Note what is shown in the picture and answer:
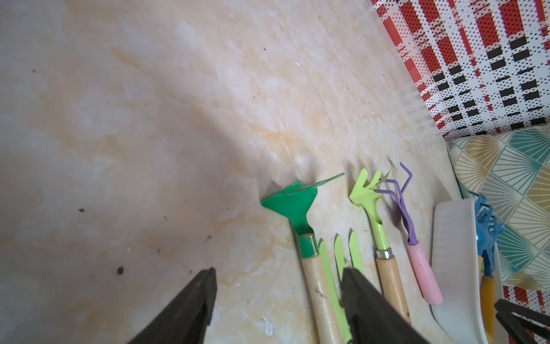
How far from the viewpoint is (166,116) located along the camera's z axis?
5.37 inches

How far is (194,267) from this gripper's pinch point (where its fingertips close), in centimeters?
6.8

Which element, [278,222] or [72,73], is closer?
[72,73]

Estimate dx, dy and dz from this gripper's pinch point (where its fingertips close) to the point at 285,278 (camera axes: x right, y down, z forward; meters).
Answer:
(0.006, 0.039, 0.075)

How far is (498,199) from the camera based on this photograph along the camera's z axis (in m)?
0.484

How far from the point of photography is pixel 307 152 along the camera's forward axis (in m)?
0.215

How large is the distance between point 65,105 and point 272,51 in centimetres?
17.5

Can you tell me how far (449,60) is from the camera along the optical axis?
48.4cm

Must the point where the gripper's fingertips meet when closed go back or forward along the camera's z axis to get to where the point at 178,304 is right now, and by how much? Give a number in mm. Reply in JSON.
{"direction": "back", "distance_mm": 25}

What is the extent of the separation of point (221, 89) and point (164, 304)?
0.494ft

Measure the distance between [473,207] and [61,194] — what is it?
1.749 feet

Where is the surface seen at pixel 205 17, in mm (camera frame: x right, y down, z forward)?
(-63, -124, 168)

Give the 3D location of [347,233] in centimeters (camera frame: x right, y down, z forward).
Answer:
(8.3, 7.1, 23.1)

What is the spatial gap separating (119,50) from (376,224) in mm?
297

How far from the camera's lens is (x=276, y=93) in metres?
0.202

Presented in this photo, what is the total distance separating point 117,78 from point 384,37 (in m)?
0.492

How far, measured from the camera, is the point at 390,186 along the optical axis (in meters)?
0.314

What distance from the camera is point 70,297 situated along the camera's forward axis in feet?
0.316

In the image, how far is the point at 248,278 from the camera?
151 mm

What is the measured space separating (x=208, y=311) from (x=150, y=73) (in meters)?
0.145

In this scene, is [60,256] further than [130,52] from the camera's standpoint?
No

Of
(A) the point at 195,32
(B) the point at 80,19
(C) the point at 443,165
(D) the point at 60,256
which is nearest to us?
(D) the point at 60,256

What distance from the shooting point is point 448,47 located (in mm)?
465

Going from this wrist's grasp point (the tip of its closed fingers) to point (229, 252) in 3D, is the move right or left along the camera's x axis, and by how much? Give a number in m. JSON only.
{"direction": "left", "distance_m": 0.037}

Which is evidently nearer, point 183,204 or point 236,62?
point 183,204

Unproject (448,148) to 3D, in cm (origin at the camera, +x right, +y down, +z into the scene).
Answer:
(49.6, -6.0, 56.0)

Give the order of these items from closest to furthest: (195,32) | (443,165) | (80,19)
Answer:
(80,19), (195,32), (443,165)
